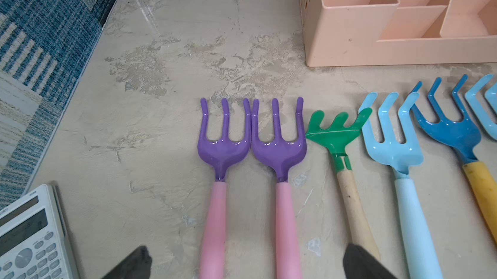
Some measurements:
gripper has to go left to reach the peach file organiser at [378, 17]? Write 1 for yes and 0 for no.
0

Are the gripper fingertips closer than 0.1 m to the light blue hand rake at [400, 155]? Write 1 for yes and 0 for no.
0

Estimate the gripper-frame move that brings the fingertips to the calculator. Roughly is fine.
0.23 m left, 0.13 m down, 0.07 m forward.

What is the depth gap between the gripper fingertips and the peach file organiser, along the approach direction only? Roughly is fine.
0.21 m.

